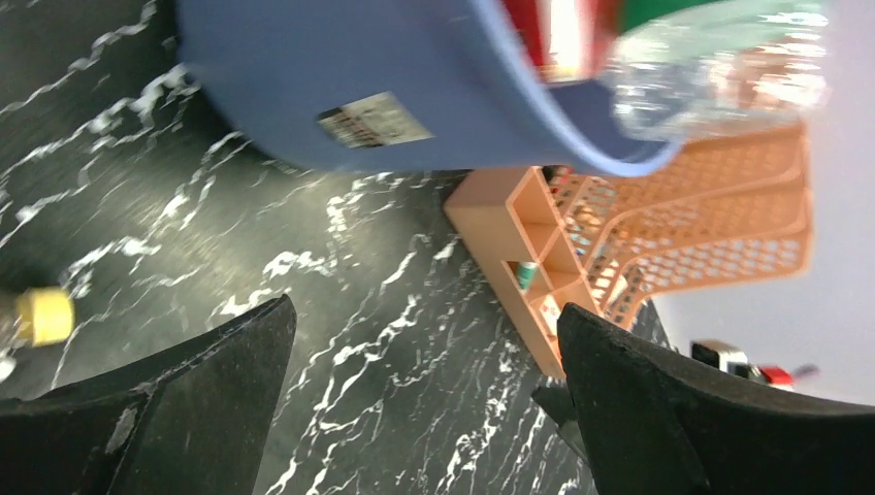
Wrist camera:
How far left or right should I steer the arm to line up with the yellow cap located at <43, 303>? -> Left by 211mm
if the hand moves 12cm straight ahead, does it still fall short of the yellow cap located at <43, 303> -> No
